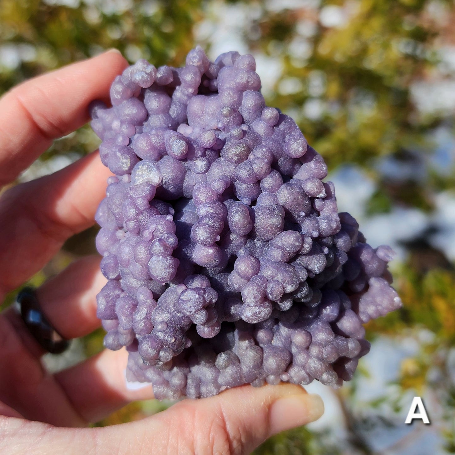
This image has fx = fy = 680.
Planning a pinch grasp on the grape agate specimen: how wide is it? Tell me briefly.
81 millimeters wide.
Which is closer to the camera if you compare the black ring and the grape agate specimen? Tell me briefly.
The grape agate specimen, by the look of it.
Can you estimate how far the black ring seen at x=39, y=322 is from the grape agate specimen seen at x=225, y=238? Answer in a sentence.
My estimate is 89 millimeters.
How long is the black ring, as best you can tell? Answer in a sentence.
I'd put the black ring at 23 millimeters.
